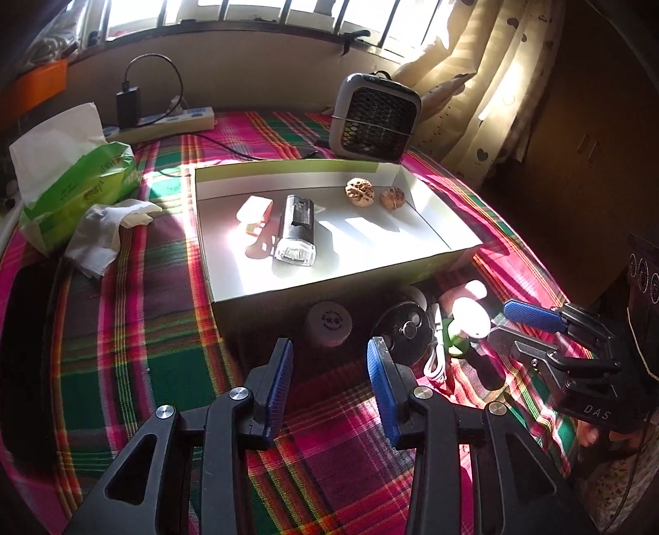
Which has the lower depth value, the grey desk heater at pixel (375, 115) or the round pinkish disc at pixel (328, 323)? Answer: The round pinkish disc, it seems.
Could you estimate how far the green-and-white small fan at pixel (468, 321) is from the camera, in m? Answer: It's roughly 0.154 metres from the lens.
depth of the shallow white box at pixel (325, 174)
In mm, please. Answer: 254 millimetres or so.
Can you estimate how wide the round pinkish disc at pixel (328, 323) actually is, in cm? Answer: That'd be about 2.7 centimetres.
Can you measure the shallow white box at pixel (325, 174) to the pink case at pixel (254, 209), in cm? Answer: Approximately 10.8 centimetres.
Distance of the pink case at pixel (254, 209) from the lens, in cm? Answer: I'd say 18.0 centimetres.
